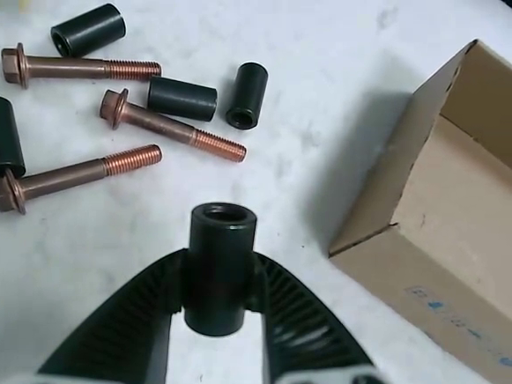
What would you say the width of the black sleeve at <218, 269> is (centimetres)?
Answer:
I'd put it at 2.4 cm.
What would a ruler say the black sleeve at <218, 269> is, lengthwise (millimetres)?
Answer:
It comes to about 42 mm.
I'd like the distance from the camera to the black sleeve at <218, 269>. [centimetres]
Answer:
11.5 cm from the camera.
